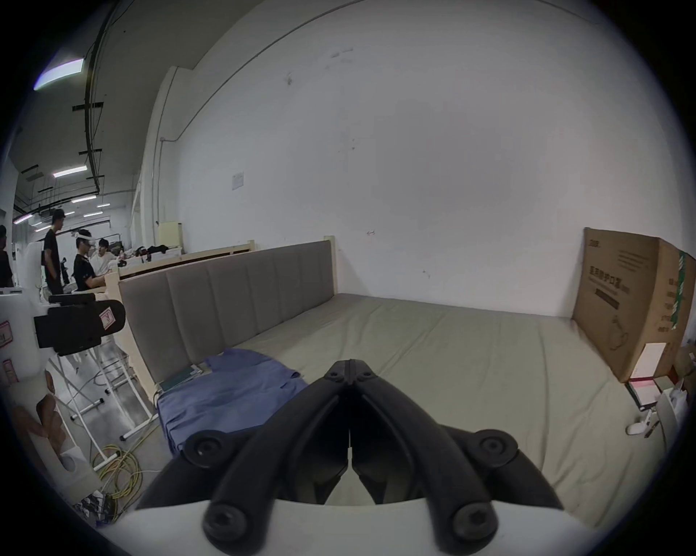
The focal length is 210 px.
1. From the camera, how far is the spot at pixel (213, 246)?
2.163 meters
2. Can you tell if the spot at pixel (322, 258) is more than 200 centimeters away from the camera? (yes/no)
no
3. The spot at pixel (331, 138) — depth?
1.138 meters
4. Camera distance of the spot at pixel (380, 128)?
0.981 meters
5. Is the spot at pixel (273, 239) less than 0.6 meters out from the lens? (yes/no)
no
